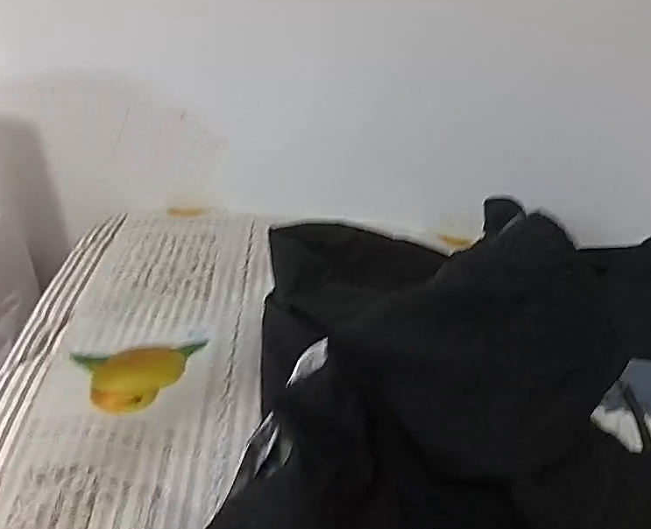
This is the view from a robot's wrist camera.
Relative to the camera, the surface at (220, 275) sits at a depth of 38.8 centimetres.
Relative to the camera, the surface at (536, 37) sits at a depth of 41.2 centimetres.
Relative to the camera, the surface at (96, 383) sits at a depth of 27.8 centimetres.
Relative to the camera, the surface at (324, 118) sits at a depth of 44.6 centimetres.
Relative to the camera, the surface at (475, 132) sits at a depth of 45.4 centimetres.
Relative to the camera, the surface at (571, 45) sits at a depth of 41.4 centimetres.
